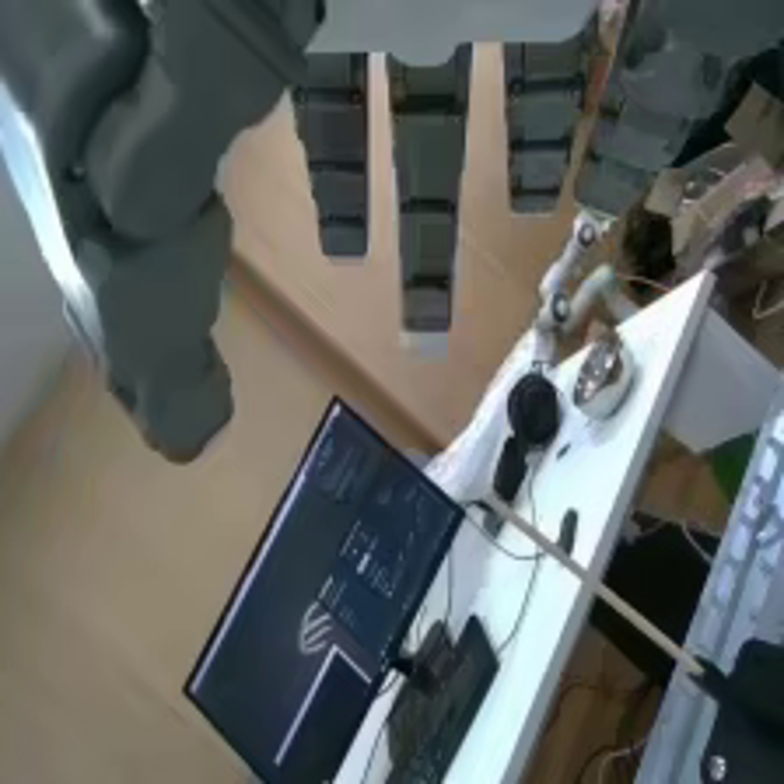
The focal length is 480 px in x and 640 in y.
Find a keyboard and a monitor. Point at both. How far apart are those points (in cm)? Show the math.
Keyboard: pixel (428, 729), depth ≈ 80.5 cm
Monitor: pixel (306, 642), depth ≈ 95.8 cm
Offset across the image ≈ 24.1 cm
Depth offset = 95.8 − 80.5 = 15.3 cm
Distance = √(offset across the image² + depth offset²) = √(24.1² + 15.3²) = 28.5 cm
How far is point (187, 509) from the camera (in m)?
2.61
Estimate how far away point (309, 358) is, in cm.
277.7
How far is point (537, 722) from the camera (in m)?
0.60
